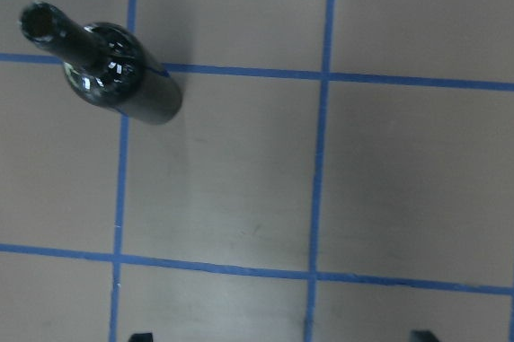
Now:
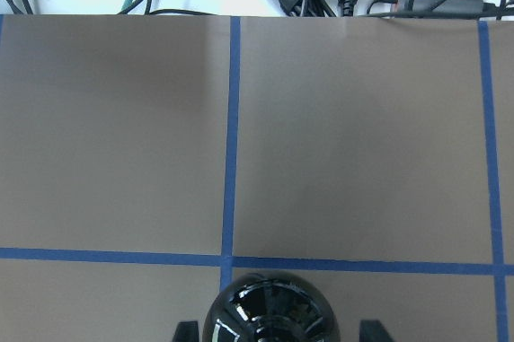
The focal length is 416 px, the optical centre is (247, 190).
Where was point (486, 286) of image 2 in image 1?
[315, 88]
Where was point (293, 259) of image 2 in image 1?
[177, 65]
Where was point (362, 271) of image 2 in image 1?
[226, 75]
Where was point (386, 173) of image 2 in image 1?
[251, 1]
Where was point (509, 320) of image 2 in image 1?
[329, 112]
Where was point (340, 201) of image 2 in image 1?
[214, 22]
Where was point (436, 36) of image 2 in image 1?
out of view
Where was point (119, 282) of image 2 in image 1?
[53, 78]
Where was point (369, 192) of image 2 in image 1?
[236, 16]
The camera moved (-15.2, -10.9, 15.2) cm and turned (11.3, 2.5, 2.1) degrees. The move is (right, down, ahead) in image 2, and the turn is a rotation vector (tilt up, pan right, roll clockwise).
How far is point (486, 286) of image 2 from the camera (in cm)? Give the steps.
Same point in image 1: (315, 88)
Lens distortion: small
With the camera's turn undone = (315, 88) rotated by (-11.3, -2.5, -2.1) degrees = (293, 170)
Disparity in x = 293 − 486 = -193 px
Pixels from centre = 293 − 247 = 46 px
Depth = (focal length × move right − pixels from centre × move ahead) / disparity = (416 × (-15.2) − 46 × 15.2) / (-193) = (-6323.2 − 699.2) / (-193) = -7022.4 / (-193) = 36.4 cm
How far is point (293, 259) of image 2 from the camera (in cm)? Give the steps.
Same point in image 1: (177, 65)
Lens distortion: small
With the camera's turn undone = (177, 65) rotated by (-11.3, -2.5, -2.1) degrees = (158, 153)
Disparity in x = 158 − 293 = -135 px
Pixels from centre = 158 − 247 = -89 px
Depth = (focal length × move right − pixels from centre × move ahead) / disparity = (416 × (-15.2) − (-89) × 15.2) / (-135) = (-6323.2 − (-1352.8)) / (-135) = -4970.4 / (-135) = 36.8 cm
